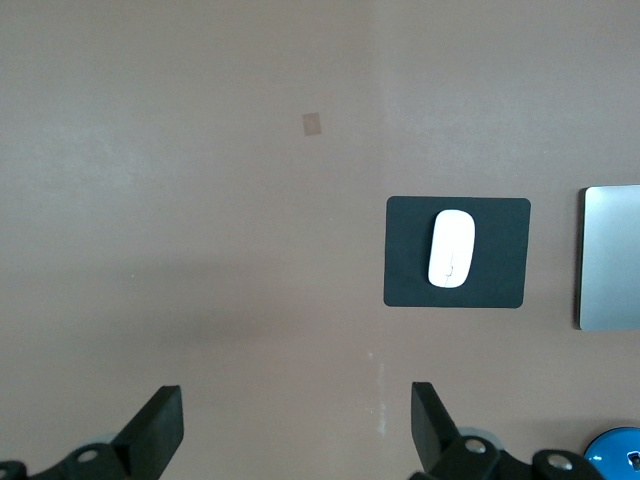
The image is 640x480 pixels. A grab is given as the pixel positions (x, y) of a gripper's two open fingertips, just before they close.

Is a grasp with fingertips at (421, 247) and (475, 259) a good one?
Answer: Yes

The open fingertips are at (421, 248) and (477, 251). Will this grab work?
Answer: Yes

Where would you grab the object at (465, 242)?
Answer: [[422, 245], [476, 251]]

